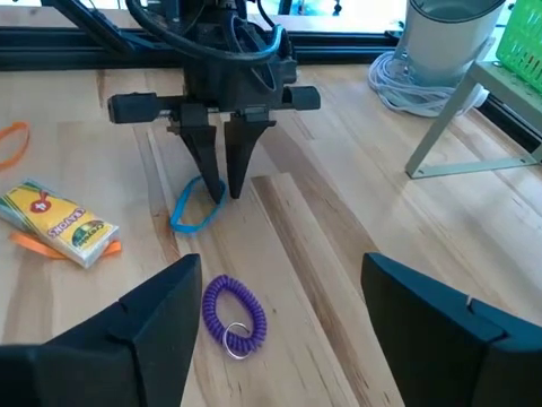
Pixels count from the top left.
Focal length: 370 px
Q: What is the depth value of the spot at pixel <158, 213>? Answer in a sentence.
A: It's roughly 319 mm from the lens.
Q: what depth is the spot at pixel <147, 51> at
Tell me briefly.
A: Depth: 463 mm.
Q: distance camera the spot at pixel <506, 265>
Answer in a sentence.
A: I'd estimate 363 mm.
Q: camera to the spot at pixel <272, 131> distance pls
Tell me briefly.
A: Estimated at 435 mm.
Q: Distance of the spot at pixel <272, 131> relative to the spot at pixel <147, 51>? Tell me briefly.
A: Roughly 198 mm in a straight line.
